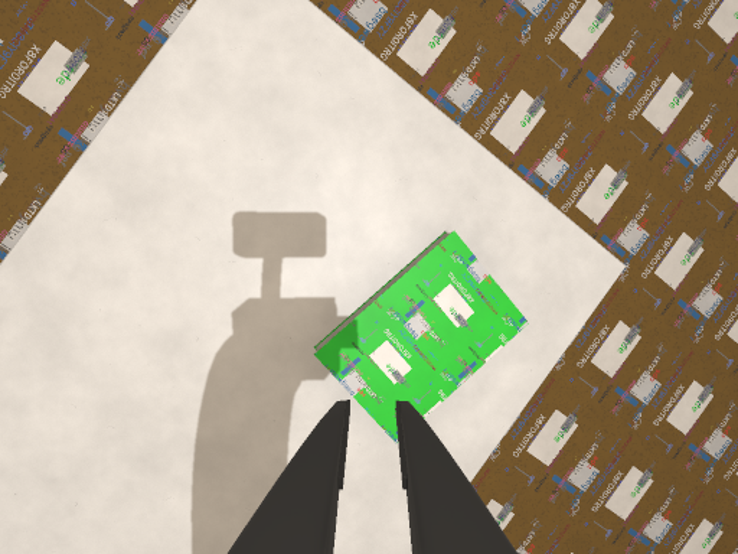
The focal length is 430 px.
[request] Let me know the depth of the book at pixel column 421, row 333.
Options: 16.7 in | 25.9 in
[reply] 16.7 in
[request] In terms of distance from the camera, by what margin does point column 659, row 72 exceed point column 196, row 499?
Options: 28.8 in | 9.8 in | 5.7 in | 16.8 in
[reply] 28.8 in
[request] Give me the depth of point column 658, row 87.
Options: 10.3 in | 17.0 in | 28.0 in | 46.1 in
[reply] 46.1 in
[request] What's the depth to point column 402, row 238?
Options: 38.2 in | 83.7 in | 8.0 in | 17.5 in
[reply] 17.5 in
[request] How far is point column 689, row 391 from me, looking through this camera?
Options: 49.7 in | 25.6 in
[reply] 49.7 in
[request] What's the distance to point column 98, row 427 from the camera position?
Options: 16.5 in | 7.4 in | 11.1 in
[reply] 16.5 in
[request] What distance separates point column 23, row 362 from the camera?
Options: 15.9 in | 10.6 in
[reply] 15.9 in
